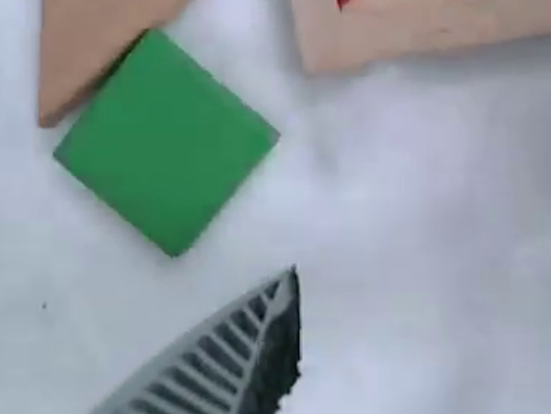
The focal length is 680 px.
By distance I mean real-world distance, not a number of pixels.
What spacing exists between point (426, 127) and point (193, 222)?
5.2 cm

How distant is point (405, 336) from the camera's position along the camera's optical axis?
0.147m

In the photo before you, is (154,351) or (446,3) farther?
(154,351)

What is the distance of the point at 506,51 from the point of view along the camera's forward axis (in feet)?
0.444

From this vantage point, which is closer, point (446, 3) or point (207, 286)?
point (446, 3)

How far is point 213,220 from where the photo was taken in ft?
0.493

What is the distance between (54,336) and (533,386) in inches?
4.18

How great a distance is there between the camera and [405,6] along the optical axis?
5.09 inches

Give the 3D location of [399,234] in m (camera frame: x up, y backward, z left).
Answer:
(-0.006, -0.144, -0.027)

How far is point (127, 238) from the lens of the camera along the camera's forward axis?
0.154m

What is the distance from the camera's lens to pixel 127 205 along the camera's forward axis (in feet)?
0.471

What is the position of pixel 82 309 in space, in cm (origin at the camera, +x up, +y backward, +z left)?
(-2.3, -15.8, 4.3)

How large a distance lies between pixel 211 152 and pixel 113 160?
0.80 inches

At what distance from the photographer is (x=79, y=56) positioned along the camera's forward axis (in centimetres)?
14.2

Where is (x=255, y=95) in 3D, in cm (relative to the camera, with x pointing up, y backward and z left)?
(2.4, -14.5, 0.4)

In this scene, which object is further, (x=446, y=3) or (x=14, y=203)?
(x=14, y=203)

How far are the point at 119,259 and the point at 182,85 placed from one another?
0.043m

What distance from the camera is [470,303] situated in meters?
0.143

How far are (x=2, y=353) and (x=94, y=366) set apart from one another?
0.070ft

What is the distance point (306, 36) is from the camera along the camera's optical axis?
0.133m

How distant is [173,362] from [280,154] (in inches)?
2.26
